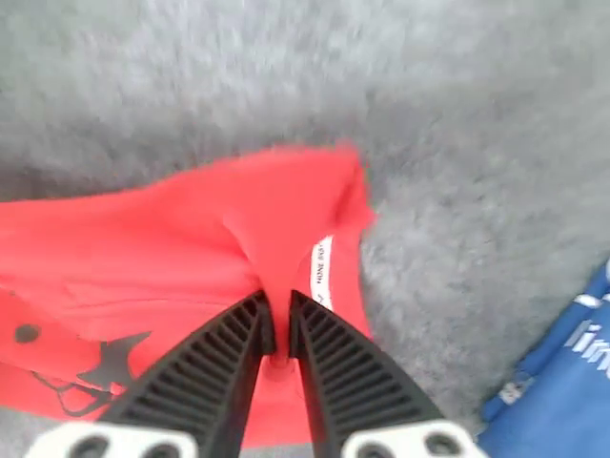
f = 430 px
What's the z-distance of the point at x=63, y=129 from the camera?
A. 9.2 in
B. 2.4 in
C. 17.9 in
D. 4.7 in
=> A.
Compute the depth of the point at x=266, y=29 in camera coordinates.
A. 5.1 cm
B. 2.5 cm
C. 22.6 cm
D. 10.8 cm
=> C.
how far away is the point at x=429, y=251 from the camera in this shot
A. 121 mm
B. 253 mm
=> B.
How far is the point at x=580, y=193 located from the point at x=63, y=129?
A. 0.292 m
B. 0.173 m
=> A.
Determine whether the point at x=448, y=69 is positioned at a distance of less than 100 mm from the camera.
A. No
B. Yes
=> A.
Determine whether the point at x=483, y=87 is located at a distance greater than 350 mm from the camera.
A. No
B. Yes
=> A.
